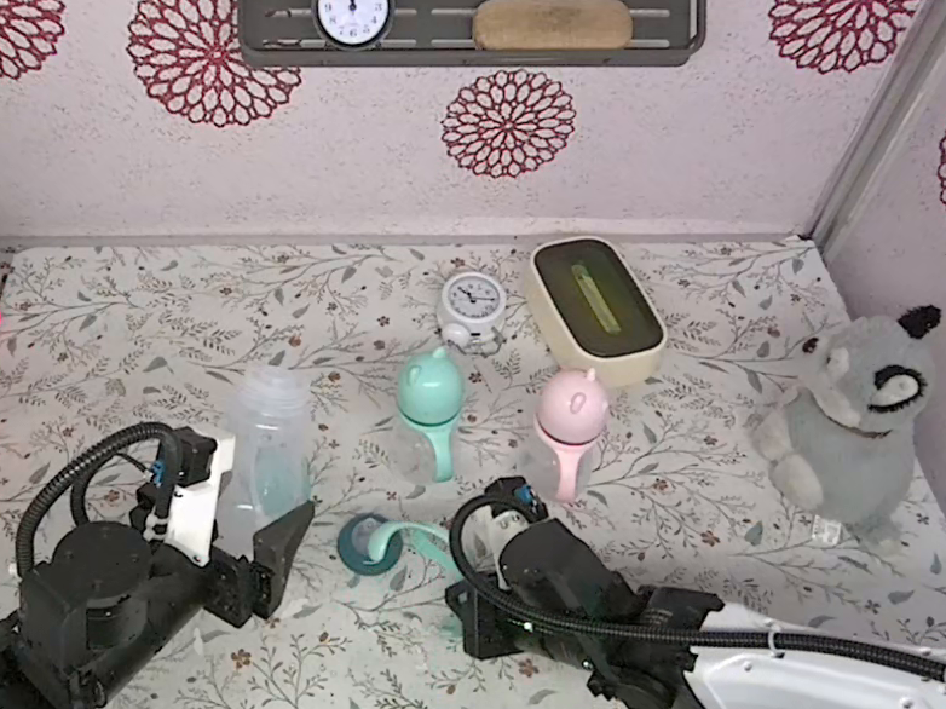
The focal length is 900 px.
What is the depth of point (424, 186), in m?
1.22
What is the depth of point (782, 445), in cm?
97.1
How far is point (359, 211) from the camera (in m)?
1.25
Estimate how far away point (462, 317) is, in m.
1.11
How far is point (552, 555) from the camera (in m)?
0.65
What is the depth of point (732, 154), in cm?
118.4
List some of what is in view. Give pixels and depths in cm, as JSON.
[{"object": "black alarm clock", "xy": [353, 4], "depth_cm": 91.6}]
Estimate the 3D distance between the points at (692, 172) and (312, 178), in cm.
51.1
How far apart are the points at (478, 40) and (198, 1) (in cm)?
32.1
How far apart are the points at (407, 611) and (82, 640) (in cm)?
45.0
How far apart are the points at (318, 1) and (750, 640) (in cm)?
69.1
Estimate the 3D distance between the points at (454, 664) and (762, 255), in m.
0.72
